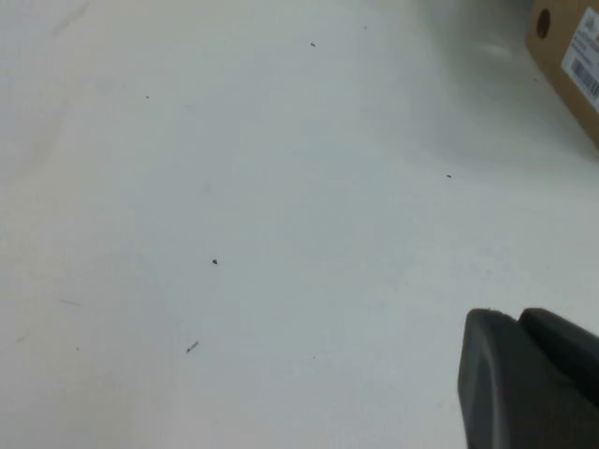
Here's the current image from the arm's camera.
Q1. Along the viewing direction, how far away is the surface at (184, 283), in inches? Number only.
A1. 10.5

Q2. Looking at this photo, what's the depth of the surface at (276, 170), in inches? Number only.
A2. 13.5

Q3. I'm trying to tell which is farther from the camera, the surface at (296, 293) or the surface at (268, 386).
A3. surface at (296, 293)

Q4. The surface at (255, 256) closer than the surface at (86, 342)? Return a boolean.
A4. False

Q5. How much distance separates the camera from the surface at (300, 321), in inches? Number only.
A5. 10.3

